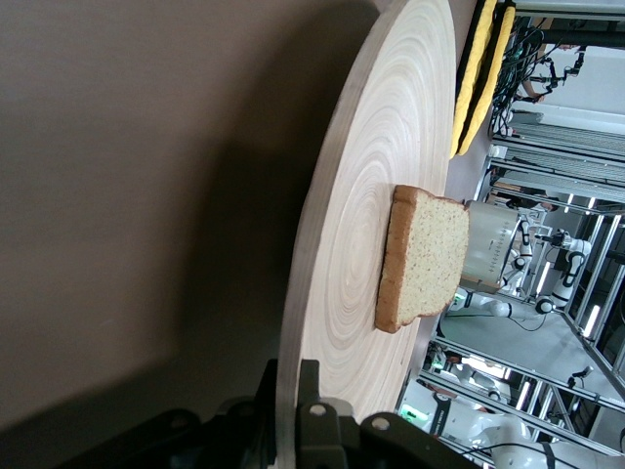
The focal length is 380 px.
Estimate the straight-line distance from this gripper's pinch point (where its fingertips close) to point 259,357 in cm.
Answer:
4.0

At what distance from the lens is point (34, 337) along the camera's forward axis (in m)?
0.087

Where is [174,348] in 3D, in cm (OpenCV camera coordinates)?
(-5.1, 3.9, 13.6)

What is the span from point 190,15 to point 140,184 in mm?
48

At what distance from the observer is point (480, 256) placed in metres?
1.193

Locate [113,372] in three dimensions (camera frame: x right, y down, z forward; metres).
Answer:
(-0.060, 0.040, 0.112)

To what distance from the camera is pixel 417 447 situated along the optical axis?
0.099m

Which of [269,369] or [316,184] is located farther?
[269,369]

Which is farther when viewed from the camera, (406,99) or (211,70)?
(406,99)

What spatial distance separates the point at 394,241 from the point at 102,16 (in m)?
0.234

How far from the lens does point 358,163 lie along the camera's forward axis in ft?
0.654

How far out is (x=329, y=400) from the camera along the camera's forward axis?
0.668 ft

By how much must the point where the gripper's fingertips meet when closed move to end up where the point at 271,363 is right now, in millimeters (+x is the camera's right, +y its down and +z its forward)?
(-7, -11, -10)

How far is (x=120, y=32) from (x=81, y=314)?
0.069 meters

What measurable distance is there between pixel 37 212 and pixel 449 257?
32.6 centimetres

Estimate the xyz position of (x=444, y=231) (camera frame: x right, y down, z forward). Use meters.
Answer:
(0.111, -0.007, 0.325)

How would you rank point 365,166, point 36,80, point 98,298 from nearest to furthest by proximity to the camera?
point 36,80 → point 98,298 → point 365,166

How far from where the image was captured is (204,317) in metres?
0.147

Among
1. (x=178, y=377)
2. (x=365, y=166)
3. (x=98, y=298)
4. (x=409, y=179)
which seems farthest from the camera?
(x=409, y=179)

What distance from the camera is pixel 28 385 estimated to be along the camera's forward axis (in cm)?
8.9

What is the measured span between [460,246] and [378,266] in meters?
0.119

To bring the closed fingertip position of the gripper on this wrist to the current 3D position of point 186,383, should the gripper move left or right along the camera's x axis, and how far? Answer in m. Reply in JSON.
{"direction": "left", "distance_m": 0.041}

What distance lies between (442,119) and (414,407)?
41.61 inches

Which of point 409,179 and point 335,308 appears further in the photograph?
point 409,179

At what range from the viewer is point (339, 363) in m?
0.240

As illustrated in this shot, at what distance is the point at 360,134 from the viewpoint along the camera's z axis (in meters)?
0.186

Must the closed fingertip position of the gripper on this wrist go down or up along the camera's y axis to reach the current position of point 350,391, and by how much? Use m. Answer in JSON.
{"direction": "down", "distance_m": 0.044}
